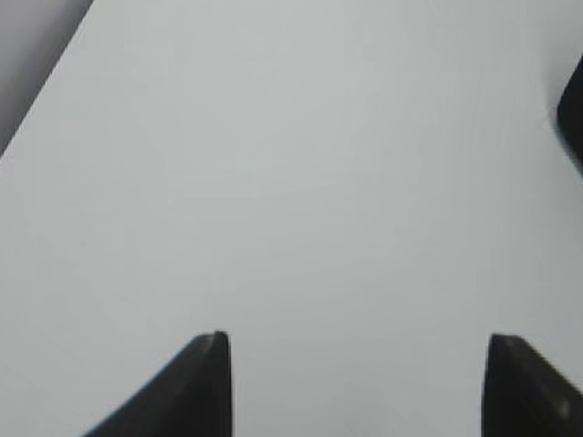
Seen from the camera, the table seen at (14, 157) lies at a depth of 51.2 cm.
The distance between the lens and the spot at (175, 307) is 41.2 cm.
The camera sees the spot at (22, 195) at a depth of 48.3 cm.
